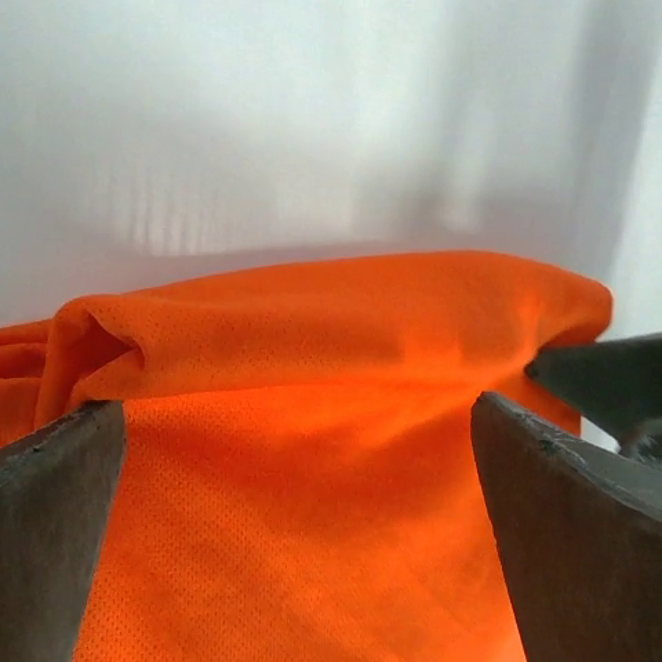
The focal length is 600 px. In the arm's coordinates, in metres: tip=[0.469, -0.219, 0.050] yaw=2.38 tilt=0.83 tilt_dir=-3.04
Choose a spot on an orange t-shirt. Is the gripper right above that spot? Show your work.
Orange t-shirt: pixel (299, 548)
Where the gripper would land: (273, 394)
Gap right in the image ≈ 0.010 m
Gap up in the image ≈ -0.054 m
Image right, in the arm's axes = (cos(yaw), sin(yaw)) = (cos(2.38), sin(2.38)) = (-0.724, 0.690)
Image up, in the arm's axes = (-sin(yaw), cos(yaw)) = (-0.690, -0.724)
Move = gap right × image right + gap up × image up = 0.010 × (-0.724, 0.690) + (-0.054) × (-0.690, -0.724) = (0.030, 0.046) m
Goal = tip + move = (0.469, -0.219) + (0.030, 0.046) = (0.499, -0.173) m
Distance to move = √(0.030² + 0.046²) = 0.055 m
Lined up (within 0.02 m)? 0.055 ≥ 0.02, so no
